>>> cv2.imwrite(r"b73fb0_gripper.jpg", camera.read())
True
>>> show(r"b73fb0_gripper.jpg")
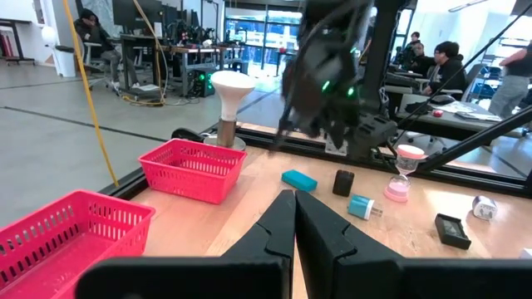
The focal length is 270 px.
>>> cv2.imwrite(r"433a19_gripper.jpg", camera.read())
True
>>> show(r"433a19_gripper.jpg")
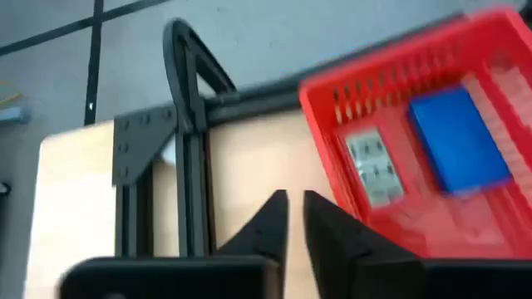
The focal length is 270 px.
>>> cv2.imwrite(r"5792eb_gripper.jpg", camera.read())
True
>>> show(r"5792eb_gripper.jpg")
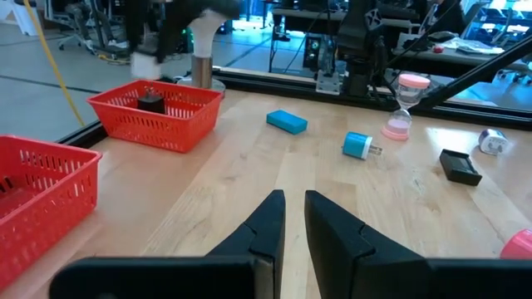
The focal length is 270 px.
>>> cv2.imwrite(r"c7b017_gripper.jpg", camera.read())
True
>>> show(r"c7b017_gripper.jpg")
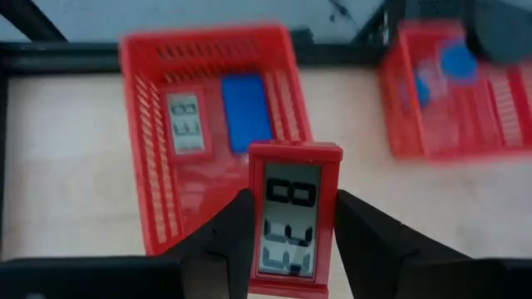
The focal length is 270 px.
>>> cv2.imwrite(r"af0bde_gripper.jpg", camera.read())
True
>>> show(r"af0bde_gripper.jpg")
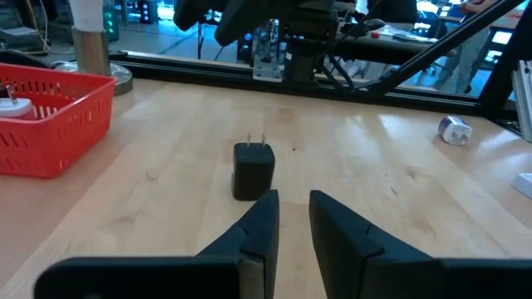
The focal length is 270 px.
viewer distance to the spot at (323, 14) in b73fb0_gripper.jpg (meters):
0.3
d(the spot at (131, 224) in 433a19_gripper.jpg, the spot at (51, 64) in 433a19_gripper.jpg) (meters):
1.8
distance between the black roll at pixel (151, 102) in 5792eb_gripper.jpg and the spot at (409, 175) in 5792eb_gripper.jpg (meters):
0.4
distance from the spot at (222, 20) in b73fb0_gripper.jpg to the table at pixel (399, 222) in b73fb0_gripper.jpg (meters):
4.3
